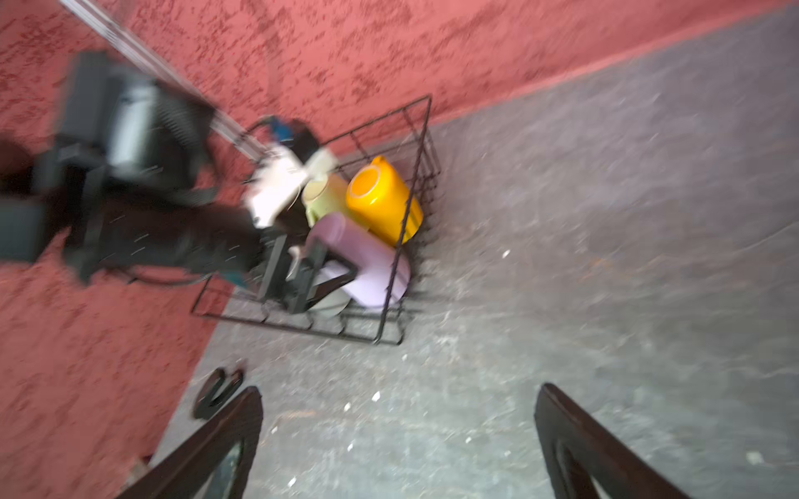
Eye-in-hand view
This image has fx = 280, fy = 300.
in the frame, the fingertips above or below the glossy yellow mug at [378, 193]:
below
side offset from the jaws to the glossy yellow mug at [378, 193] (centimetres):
left 2.3
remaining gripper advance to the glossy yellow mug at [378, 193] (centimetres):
29.1
